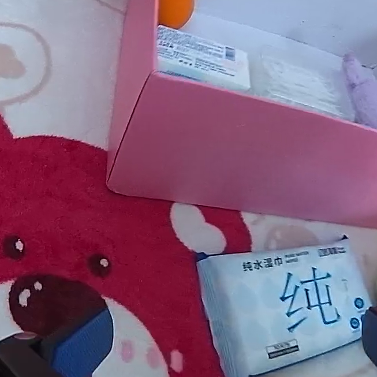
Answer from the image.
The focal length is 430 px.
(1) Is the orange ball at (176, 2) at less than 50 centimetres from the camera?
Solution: yes
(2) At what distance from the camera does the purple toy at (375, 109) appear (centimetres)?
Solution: about 34 centimetres
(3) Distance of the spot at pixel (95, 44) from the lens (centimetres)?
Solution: about 32 centimetres
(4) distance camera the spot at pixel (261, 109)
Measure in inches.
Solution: about 8 inches
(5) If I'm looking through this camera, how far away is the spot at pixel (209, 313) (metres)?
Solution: about 0.25 metres
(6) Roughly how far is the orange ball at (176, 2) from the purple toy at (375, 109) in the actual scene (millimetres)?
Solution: about 189 millimetres
